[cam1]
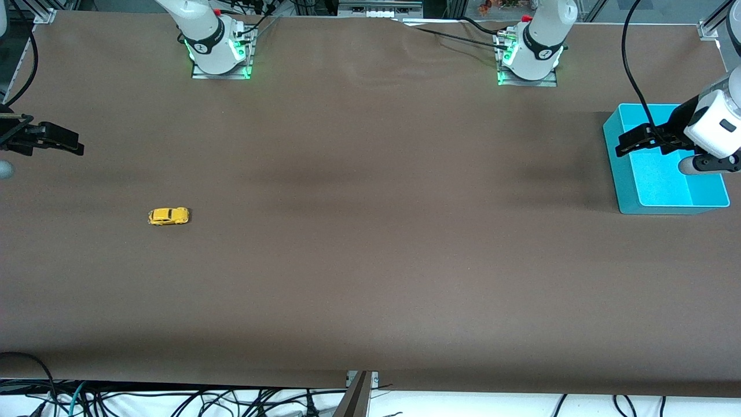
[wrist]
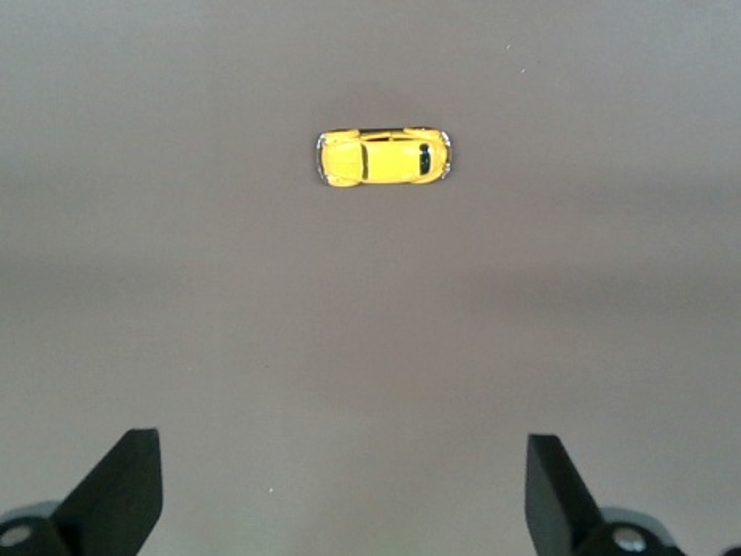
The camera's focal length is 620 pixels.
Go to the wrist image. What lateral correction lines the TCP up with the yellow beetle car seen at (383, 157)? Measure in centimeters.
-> 0.9 centimetres right
